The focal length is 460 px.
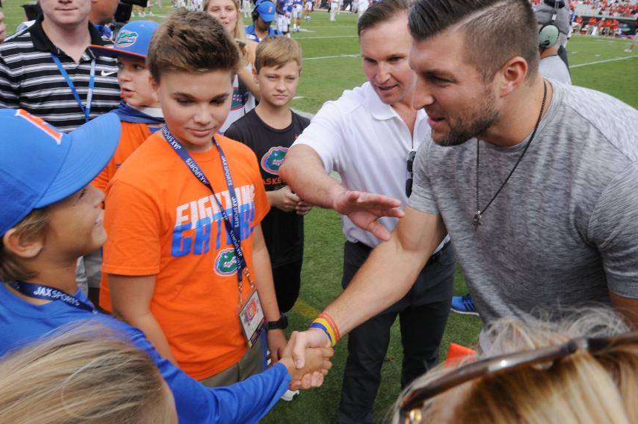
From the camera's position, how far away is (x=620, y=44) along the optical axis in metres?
28.8

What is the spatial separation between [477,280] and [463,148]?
54cm

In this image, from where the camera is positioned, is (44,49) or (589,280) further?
(44,49)

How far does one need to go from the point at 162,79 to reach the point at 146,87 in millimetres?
957

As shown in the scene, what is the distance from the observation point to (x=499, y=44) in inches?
63.5

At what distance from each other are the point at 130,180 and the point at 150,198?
0.11 m

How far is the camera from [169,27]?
79.5 inches

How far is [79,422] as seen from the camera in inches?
34.2

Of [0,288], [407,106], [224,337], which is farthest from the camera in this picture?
[407,106]

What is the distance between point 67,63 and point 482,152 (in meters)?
2.57

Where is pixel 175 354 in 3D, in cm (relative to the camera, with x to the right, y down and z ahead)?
(-62, 61, 200)

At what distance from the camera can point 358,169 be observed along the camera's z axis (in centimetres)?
256

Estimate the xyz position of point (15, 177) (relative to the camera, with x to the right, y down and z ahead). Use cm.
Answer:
(-84, -9, 128)

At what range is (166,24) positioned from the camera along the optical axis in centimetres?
204

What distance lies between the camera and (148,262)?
5.81 ft

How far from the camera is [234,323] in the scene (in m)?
2.08

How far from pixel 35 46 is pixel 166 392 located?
2590 mm

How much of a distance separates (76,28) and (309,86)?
31.5ft

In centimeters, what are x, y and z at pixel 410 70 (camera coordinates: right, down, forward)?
(49, -76, 250)

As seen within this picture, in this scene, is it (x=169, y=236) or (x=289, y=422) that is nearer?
(x=169, y=236)

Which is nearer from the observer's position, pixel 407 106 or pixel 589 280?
pixel 589 280

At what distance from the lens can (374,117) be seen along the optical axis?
250cm

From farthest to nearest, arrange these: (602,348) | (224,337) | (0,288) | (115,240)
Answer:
(224,337) → (115,240) → (0,288) → (602,348)
